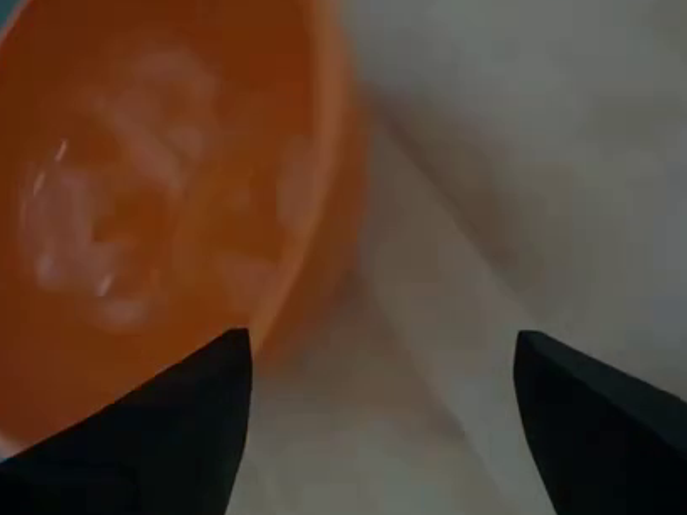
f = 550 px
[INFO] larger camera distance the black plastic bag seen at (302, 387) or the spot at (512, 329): no black plastic bag in view
